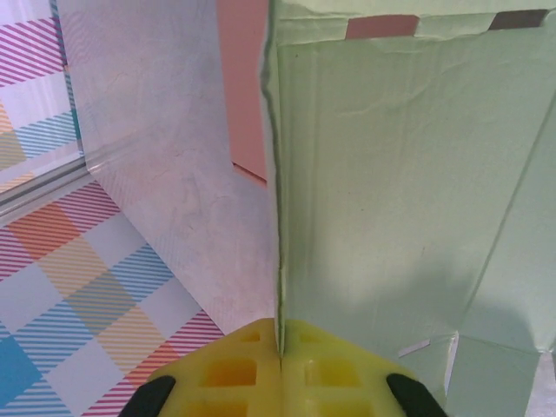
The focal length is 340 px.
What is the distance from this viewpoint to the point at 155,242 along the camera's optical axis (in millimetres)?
604

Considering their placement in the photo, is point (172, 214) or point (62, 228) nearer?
point (172, 214)

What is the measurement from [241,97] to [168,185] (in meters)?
0.273

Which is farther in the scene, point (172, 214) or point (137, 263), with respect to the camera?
point (137, 263)

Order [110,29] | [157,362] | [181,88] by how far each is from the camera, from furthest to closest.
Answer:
[157,362]
[110,29]
[181,88]

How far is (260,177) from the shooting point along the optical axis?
20.9 cm

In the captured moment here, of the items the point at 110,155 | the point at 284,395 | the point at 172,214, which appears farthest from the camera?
the point at 110,155

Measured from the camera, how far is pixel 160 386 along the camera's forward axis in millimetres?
60

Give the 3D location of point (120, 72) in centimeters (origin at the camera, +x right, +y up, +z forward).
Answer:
(-15.9, 14.2, 35.1)

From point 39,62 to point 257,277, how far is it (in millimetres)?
406

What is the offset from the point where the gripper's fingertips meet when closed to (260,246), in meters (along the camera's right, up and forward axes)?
(-0.015, -0.002, 0.254)

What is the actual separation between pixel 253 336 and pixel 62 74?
1.825 ft

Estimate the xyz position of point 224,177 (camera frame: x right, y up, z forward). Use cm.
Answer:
(-4.7, 3.0, 32.2)

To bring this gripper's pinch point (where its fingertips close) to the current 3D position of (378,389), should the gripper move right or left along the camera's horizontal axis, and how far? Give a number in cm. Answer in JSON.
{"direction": "right", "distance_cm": 1.7}

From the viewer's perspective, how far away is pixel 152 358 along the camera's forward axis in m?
0.620

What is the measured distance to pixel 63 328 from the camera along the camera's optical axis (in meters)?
0.588

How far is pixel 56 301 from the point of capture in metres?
0.600

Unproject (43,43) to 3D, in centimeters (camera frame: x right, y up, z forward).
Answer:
(-29.4, 21.3, 43.2)

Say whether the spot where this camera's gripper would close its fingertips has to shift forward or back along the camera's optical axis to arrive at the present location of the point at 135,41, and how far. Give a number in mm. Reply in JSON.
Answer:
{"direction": "forward", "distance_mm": 207}

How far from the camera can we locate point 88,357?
58.4 centimetres

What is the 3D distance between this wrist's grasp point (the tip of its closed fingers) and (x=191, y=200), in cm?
32.8

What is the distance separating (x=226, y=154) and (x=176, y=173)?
115mm

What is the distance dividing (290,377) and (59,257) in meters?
0.698

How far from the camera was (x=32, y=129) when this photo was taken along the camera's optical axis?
53.5cm

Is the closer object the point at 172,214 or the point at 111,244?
the point at 172,214

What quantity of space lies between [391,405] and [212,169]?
0.294m

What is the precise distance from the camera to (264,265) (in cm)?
36.3
